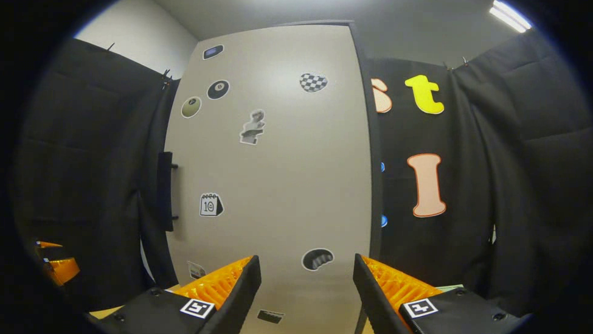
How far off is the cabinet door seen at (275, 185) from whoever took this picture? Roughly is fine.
It's 23 centimetres away.
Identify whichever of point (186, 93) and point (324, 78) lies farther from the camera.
Point (186, 93) is further.
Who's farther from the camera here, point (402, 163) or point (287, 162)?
Probably point (402, 163).
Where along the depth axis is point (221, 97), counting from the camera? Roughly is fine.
It's roughly 27 centimetres from the lens.
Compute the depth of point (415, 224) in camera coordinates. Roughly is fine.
Estimated at 70 centimetres.
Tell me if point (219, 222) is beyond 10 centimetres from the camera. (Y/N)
Y
